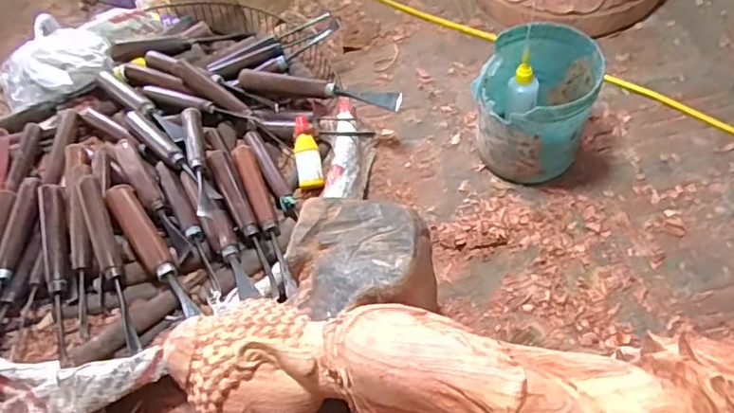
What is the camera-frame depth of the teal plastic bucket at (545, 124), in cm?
56.6
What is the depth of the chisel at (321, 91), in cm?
60.1
